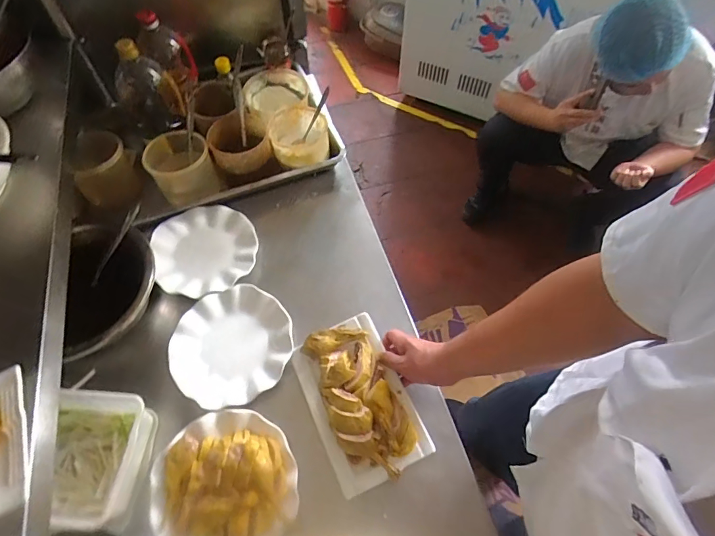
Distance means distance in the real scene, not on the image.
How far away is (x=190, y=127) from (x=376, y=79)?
157.9 cm

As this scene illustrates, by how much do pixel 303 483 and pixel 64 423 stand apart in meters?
0.394

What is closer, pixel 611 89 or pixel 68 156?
pixel 68 156

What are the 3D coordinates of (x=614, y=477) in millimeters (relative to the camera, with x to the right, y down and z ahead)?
(201, 164, 343)

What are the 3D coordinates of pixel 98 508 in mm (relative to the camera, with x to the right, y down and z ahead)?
(-375, 347, 619)

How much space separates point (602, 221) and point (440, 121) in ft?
2.977

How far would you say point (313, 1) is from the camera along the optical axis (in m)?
2.277

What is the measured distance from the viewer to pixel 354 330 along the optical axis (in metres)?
0.738

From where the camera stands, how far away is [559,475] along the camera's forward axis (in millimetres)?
522

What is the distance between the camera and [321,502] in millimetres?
694

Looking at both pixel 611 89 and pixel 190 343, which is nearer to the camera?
pixel 190 343

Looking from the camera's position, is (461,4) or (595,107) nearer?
(595,107)

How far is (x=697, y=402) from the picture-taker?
0.271m

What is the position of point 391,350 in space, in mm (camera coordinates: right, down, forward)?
(56, 136, 708)

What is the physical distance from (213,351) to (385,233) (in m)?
1.108

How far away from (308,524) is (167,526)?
0.683 feet

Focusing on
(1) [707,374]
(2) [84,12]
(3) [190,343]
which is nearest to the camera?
(1) [707,374]

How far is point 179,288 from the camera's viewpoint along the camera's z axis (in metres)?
0.786

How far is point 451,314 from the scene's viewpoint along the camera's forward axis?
5.193 ft

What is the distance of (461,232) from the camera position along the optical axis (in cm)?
187.2

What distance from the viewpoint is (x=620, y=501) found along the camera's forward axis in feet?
1.098

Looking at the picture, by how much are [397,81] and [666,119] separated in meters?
1.218

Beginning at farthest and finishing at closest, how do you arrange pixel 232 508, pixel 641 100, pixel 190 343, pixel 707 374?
pixel 641 100, pixel 190 343, pixel 232 508, pixel 707 374
